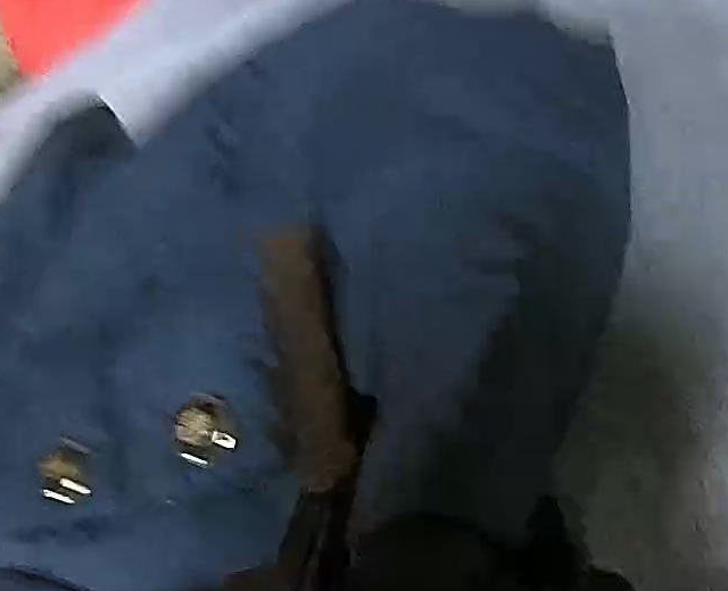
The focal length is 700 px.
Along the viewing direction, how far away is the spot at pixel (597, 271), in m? The depth is 0.126 m.
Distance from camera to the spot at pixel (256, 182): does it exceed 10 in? No
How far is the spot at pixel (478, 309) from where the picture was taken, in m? It's roughly 0.118 m from the lens.
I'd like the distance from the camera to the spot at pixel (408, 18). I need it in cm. Roughly 16.9 cm from the viewpoint.
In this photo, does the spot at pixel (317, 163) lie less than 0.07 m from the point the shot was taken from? No
